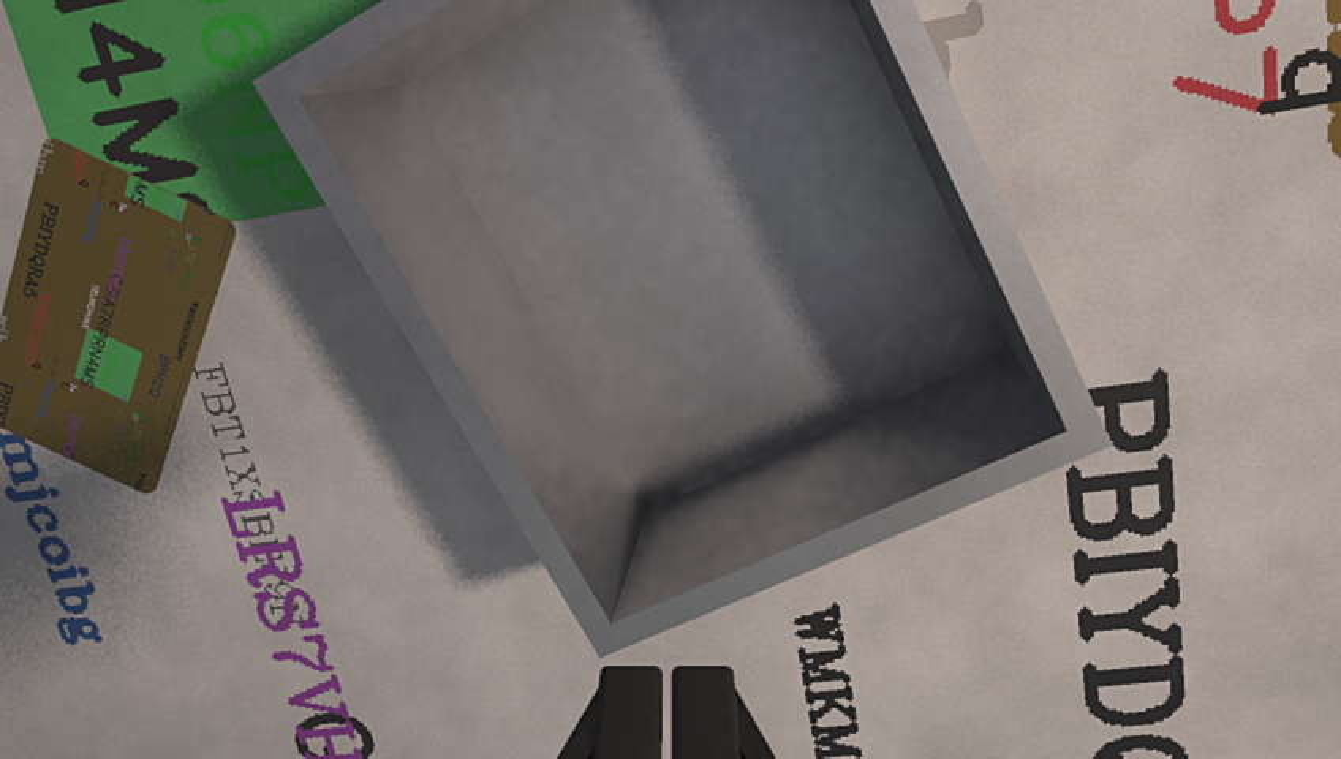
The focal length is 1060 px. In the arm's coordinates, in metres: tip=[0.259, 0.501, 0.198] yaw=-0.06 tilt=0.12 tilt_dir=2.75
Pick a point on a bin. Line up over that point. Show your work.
Bin: pixel (691, 279)
Spot straight below the gripper: (748, 294)
Gap right in the image ≈ -0.013 m
Gap up in the image ≈ 0.004 m
Image right, in the arm's axes = (cos(yaw), sin(yaw)) = (cos(-0.06), sin(-0.06)) = (0.998, -0.060)
Image up, in the arm's axes = (-sin(yaw), cos(yaw)) = (0.060, 0.998)
Move = gap right × image right + gap up × image up = -0.013 × (0.998, -0.060) + 0.004 × (0.060, 0.998) = (-0.013, 0.005) m
Goal = tip + move = (0.259, 0.501) + (-0.013, 0.005) = (0.246, 0.506) m
Distance to move = √((-0.013)² + 0.005²) = 0.014 m
Lined up to begin with (within 0.02 m)? 0.014 < 0.02, so yes
